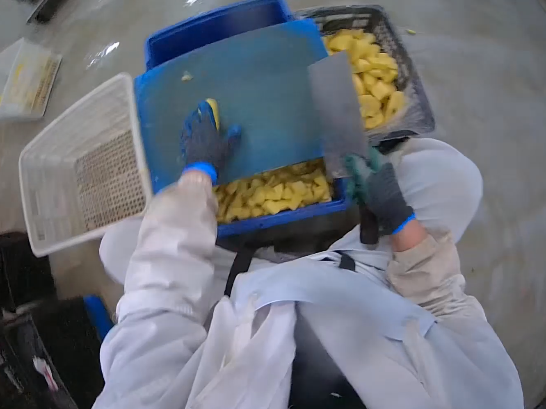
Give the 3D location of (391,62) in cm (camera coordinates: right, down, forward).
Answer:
(34.8, -41.5, 58.8)

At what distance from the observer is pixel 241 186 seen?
607mm

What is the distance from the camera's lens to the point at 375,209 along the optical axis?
0.350 m

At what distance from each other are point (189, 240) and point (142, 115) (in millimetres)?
399

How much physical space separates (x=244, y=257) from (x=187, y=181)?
198mm

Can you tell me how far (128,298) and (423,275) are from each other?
0.382 m

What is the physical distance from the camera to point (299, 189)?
55.9 centimetres

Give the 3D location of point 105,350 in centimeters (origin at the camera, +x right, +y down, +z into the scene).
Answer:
(-16.3, 14.1, 17.6)

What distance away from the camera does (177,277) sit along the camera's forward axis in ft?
0.872

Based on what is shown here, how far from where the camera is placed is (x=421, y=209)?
33.4 cm

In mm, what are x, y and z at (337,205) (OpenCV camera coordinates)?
(141, 2, 542)

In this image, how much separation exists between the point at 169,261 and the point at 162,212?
74 millimetres

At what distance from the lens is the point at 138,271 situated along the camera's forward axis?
26.2 cm

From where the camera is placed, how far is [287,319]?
20.3cm

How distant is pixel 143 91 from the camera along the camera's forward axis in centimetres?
51.8

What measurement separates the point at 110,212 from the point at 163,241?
74.4cm

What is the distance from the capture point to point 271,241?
1.718ft
